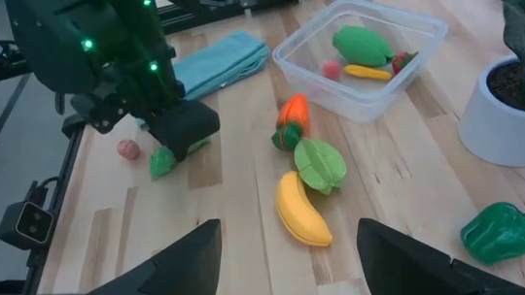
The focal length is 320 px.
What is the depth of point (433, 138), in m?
0.38
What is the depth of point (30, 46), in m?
0.24
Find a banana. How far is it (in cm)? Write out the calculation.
Location: (303, 222)
Edge pixels: (280, 180), (317, 245)
Size in pixels = √((317 − 280)² + (245 − 180)²) = 75 px
Actual size ≈ 8.1 cm
Distance = focal length × actual size / size in pixels = 320 × 8.1 / 75 = 34.6 cm
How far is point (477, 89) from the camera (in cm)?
32.2
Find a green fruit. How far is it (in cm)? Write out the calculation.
Location: (364, 48)
Edge pixels: (339, 31), (387, 63)
Size in pixels = √((387 − 339)² + (63 − 31)²) = 58 px
Actual size ≈ 8.6 cm
Distance = focal length × actual size / size in pixels = 320 × 8.6 / 58 = 47.4 cm
